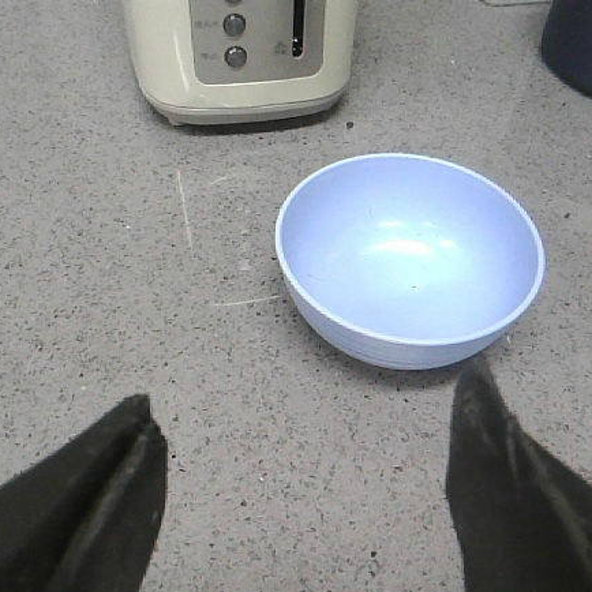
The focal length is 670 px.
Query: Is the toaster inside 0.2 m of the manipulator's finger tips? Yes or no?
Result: no
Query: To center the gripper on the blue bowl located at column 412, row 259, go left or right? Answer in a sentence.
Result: Relative to the gripper, the blue bowl is on the right.
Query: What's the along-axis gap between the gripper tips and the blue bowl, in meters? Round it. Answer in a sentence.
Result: The forward offset of the blue bowl from the gripper's fingertips along the gripper's pointing direction is 0.27 m.
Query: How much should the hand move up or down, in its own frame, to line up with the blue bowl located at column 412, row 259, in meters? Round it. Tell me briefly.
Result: The gripper should go 0.04 m down.
